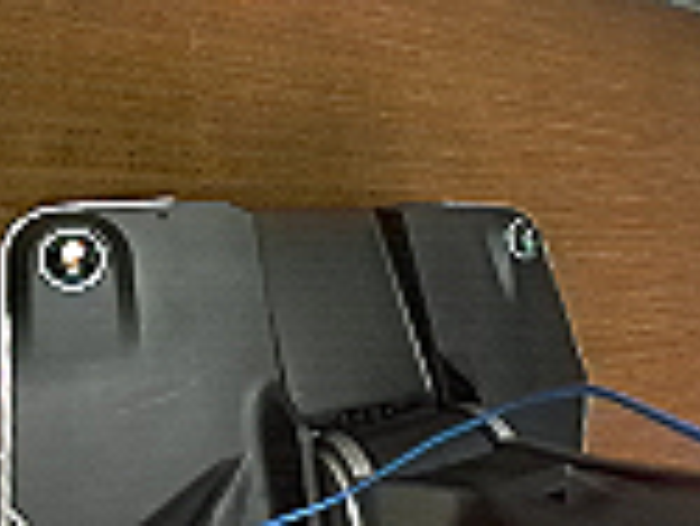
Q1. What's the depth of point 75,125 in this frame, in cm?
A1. The camera is 67 centimetres from point 75,125.

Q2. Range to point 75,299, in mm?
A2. 431 millimetres, roughly.

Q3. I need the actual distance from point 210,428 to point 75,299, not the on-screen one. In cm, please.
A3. Straight line: 16 centimetres.

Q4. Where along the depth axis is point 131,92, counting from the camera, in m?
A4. The depth is 0.75 metres.

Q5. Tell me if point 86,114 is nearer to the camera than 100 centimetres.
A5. Yes

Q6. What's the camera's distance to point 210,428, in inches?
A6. 18 inches.

